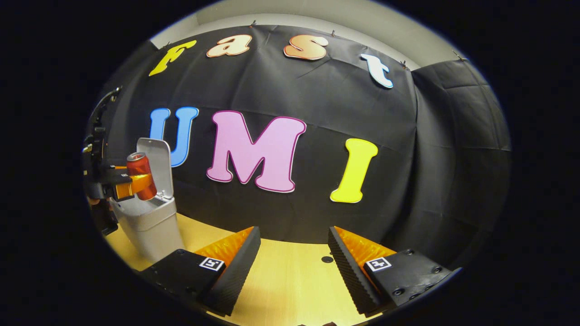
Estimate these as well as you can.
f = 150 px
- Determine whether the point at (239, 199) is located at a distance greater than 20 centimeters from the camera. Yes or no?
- yes
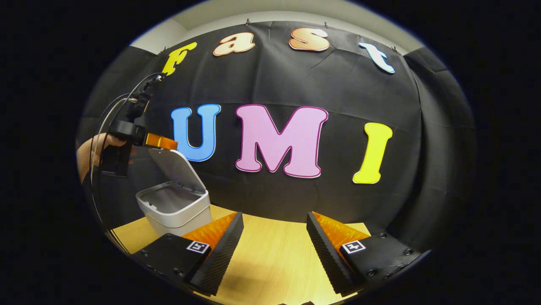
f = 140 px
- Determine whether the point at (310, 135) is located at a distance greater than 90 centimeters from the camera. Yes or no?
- no
